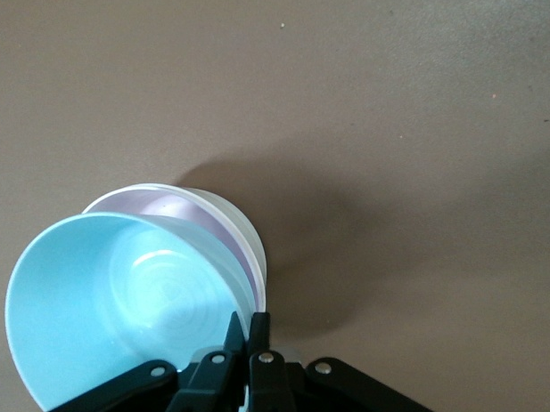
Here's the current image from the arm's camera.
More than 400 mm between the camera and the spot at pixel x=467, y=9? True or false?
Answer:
False
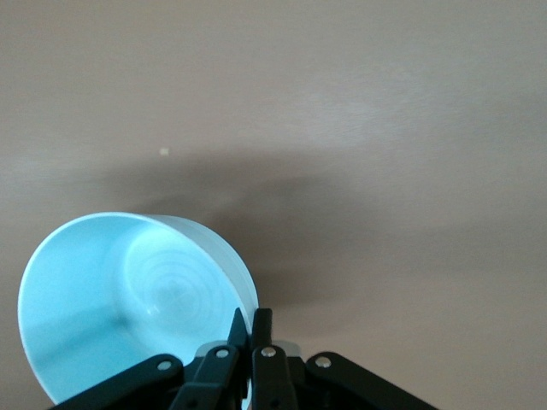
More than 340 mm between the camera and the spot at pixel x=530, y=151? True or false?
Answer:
False
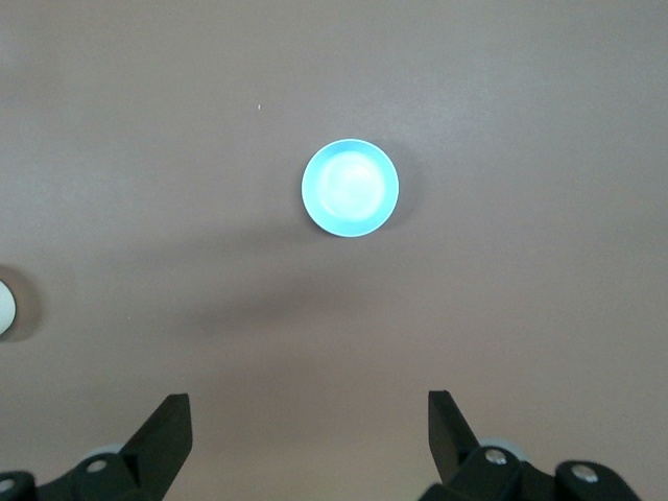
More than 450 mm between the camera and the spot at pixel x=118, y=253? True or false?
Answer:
True
